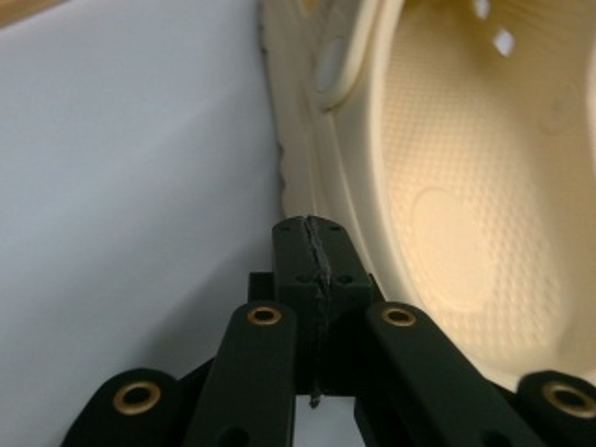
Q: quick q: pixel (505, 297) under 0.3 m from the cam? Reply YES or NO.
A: YES
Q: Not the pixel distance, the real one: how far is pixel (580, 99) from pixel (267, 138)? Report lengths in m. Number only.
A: 0.138
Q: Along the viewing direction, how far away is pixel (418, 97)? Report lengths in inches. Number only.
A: 8.0
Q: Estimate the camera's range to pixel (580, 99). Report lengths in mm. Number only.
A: 185
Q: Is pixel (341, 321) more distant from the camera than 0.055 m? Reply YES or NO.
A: YES
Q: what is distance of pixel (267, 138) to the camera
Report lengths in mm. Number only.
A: 171
